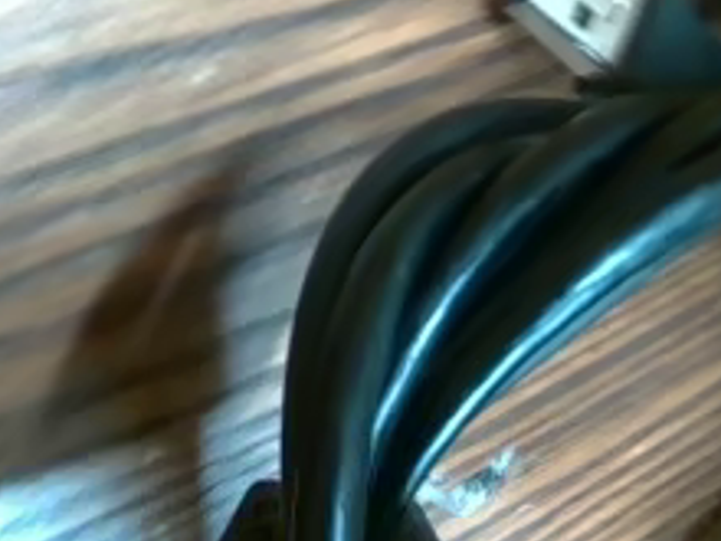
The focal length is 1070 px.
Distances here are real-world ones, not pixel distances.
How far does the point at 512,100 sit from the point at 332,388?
39 mm

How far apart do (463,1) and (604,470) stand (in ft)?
0.24

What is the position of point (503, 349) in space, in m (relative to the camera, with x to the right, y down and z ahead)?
(0.011, 0.006, 0.087)

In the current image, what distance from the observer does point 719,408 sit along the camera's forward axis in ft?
0.52

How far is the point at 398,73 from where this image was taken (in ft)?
0.34

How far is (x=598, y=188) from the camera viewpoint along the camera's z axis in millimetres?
95

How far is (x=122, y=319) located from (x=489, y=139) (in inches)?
1.50

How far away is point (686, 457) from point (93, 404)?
0.10 metres

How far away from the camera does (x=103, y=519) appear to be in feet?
0.35

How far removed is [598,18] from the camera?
0.11 meters

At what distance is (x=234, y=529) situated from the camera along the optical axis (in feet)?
0.28

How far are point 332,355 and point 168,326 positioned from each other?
2.3cm

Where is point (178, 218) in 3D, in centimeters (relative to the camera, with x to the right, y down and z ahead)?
(-1.7, -0.5, 9.8)

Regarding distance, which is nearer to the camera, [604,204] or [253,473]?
[604,204]

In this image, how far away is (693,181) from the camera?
94 mm

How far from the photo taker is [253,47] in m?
0.10

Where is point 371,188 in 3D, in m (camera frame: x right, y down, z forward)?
(0.001, -0.008, 0.096)

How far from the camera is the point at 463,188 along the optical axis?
0.09 m

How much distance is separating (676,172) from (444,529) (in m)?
0.06
